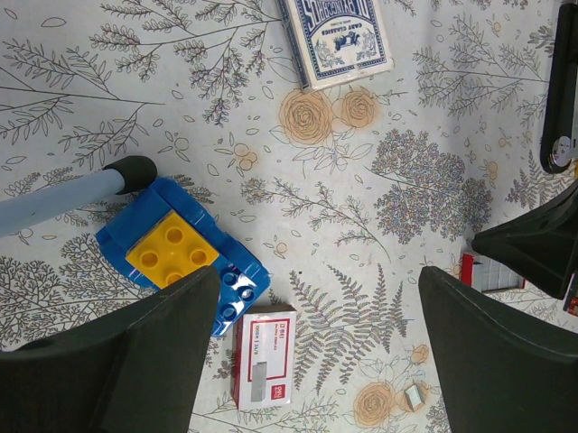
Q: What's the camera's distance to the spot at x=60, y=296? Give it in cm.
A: 23.6 cm
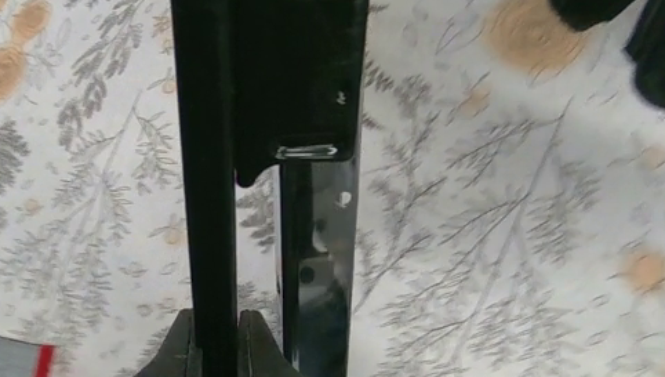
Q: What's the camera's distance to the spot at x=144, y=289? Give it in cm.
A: 29.5 cm
